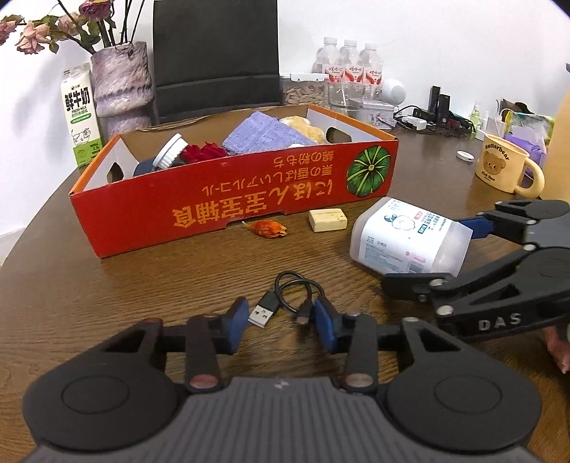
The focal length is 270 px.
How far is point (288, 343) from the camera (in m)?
0.153
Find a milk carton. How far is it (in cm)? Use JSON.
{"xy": [80, 114], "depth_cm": 40.1}
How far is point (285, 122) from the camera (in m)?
0.367
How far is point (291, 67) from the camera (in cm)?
57.1
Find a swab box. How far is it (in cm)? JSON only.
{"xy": [403, 239], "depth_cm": 16.5}
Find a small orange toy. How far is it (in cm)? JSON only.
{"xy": [267, 228], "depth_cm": 23.0}
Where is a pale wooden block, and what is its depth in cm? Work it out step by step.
Pixel: (328, 220)
Edge pixels: (309, 221), (347, 218)
Apparent span = √((347 - 309)² + (221 - 218)²) = 38 px
Real span ≈ 3.5 cm
Distance = focal length · real span / apparent span = 270 · 3.5 / 38 = 24.9 cm
